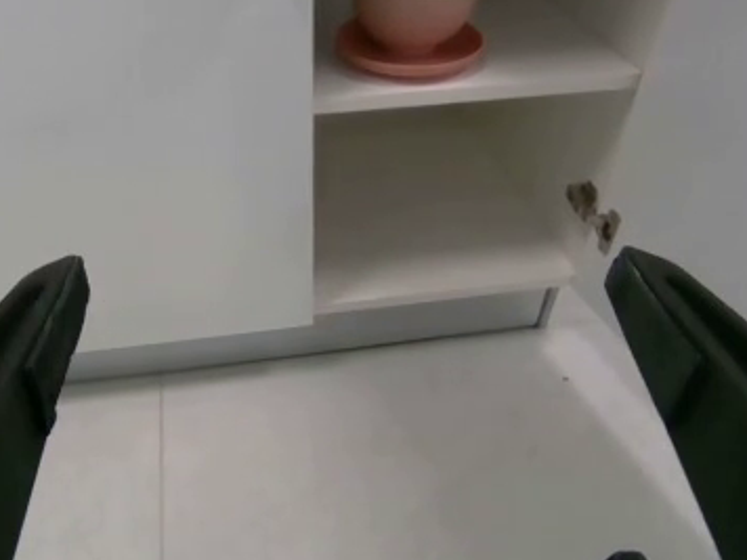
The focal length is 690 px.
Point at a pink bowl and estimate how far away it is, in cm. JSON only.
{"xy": [420, 13], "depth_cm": 71.9}
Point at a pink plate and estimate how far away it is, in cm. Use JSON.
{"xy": [458, 49], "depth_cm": 75.6}
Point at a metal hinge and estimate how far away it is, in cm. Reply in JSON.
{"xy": [584, 196], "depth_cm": 87.1}
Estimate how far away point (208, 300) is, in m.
0.827
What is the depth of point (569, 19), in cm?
85.4
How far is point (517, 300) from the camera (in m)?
0.975
